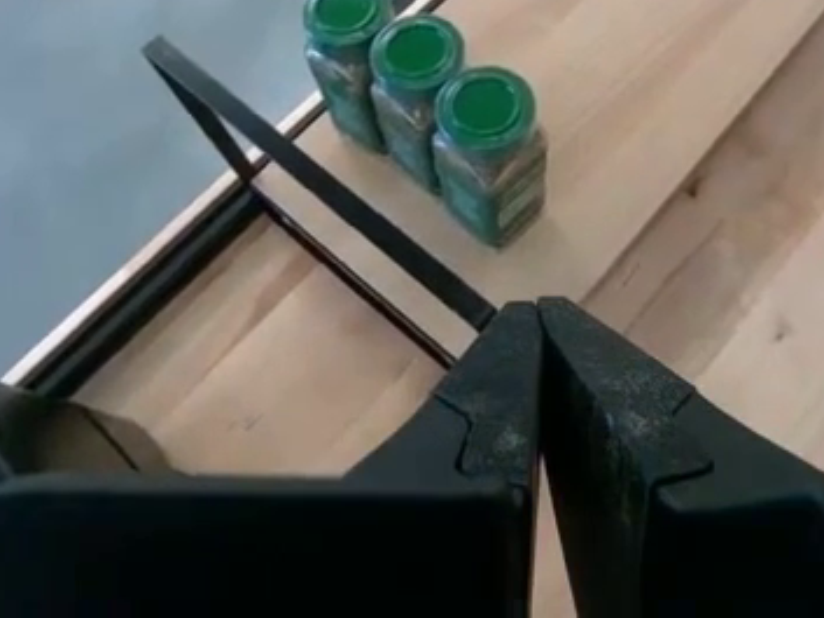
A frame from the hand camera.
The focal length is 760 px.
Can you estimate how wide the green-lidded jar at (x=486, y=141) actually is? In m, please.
About 0.052 m.

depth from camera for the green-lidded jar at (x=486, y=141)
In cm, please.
That's 32.5 cm.

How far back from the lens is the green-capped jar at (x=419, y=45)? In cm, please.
The camera is 35.1 cm from the green-capped jar at (x=419, y=45).

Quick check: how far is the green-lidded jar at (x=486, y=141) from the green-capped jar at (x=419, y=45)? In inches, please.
It comes to 2.4 in.

